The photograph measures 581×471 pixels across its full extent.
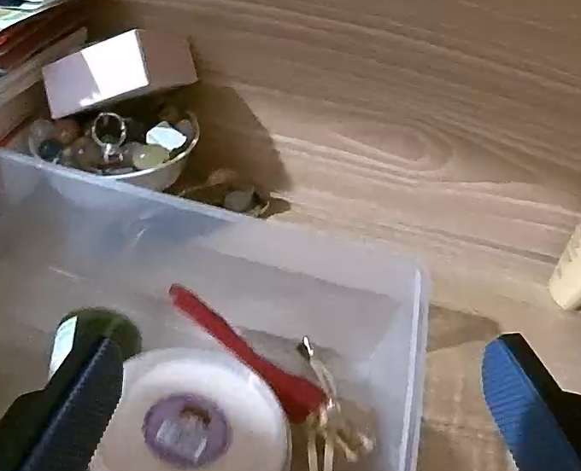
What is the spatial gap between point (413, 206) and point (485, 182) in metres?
0.05

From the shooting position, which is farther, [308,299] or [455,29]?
[455,29]

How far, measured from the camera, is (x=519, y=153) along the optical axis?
1.057 ft

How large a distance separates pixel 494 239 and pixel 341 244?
0.600ft

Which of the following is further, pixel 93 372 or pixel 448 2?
pixel 448 2

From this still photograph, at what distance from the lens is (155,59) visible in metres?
0.28

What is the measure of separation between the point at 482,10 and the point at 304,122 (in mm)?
138

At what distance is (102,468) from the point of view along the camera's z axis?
5.76 inches

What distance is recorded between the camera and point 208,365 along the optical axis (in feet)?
0.60

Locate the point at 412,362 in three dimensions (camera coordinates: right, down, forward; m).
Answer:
(0.045, 0.048, 0.189)

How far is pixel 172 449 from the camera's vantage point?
0.516 ft

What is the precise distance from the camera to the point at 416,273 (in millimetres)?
228

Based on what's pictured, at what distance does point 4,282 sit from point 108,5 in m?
0.20

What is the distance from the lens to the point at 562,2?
0.26 meters

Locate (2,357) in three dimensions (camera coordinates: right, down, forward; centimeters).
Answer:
(-14.9, 6.5, 24.0)

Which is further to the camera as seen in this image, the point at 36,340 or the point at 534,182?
the point at 534,182

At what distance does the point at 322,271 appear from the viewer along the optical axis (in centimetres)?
24.2

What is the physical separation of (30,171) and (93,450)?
0.20 m

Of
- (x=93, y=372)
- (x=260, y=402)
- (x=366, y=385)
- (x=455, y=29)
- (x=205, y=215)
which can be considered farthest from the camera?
(x=455, y=29)

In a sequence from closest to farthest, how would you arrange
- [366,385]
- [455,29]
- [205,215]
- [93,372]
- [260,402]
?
[93,372], [260,402], [205,215], [366,385], [455,29]

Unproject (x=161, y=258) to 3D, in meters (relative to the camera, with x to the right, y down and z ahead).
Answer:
(-0.065, 0.012, 0.263)

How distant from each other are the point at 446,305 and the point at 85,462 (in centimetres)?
26.7

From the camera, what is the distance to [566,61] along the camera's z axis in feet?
0.91
